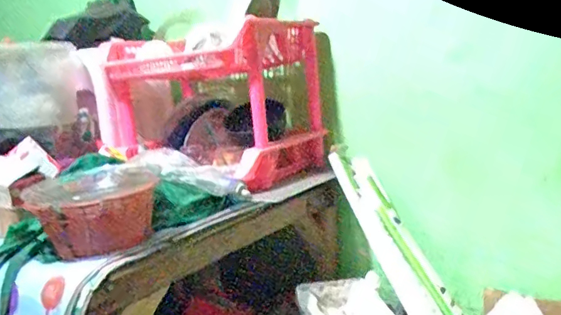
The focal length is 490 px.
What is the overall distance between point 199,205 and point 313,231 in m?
0.322

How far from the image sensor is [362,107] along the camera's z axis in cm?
116.2

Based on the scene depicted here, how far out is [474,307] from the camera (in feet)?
3.608

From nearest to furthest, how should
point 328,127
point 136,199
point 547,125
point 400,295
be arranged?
point 136,199 < point 547,125 < point 400,295 < point 328,127

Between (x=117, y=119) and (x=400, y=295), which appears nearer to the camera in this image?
(x=400, y=295)

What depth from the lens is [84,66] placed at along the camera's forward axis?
115.8 centimetres

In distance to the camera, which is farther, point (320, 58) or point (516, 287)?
point (320, 58)

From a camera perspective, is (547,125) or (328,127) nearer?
(547,125)

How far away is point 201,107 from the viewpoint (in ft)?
4.016

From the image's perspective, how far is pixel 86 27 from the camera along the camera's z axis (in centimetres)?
126.0

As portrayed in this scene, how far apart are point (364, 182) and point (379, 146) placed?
96 millimetres

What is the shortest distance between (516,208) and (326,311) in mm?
456

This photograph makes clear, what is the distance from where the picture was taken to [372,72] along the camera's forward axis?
1129 mm

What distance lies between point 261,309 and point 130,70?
62.9 cm

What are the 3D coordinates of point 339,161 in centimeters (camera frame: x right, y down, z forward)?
(13.3, 0.9, 112.2)

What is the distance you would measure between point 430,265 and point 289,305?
32.4 cm

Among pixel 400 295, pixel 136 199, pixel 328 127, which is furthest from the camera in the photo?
pixel 328 127

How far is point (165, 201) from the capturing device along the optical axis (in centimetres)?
86.5

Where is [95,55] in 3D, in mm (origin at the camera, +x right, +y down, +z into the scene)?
(-453, -250, 1211)

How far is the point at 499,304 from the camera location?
1.020m

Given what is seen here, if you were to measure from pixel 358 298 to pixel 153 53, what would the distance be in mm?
740

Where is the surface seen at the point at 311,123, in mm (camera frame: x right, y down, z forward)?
(75, -81, 1187)

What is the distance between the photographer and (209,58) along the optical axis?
1000 millimetres
